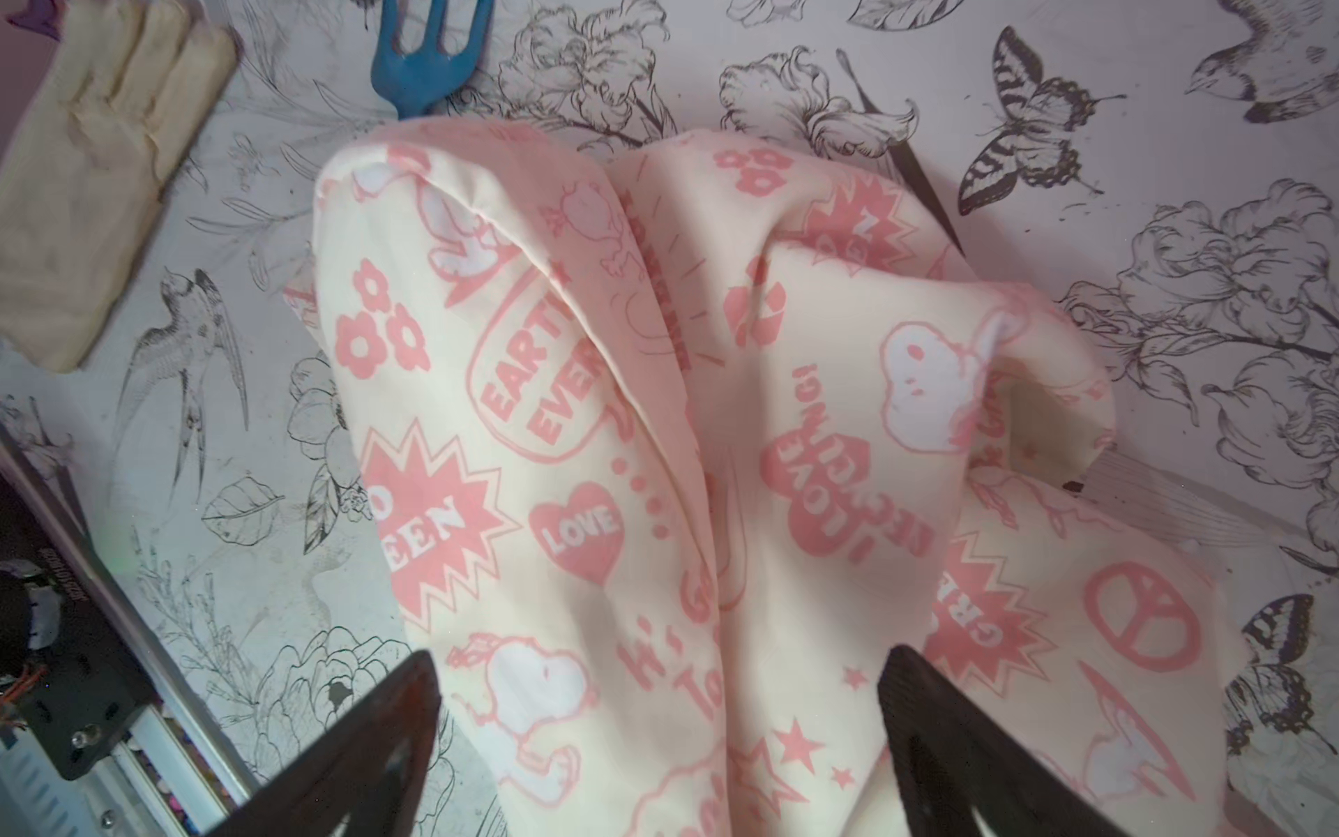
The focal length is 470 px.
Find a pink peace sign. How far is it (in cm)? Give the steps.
Location: (1141, 614)
Endpoints: (1111, 646), (1176, 589)
Span in the image = sqrt((1176 - 1111)^2 + (646 - 589)^2) = 86 px
Physical span: about 3.0 cm
Distance from the camera = focal length * physical span / span in the image = 470 * 3.0 / 86 = 16.4 cm
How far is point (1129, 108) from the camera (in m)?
0.241
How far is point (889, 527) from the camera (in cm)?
13.1
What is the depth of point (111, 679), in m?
0.290
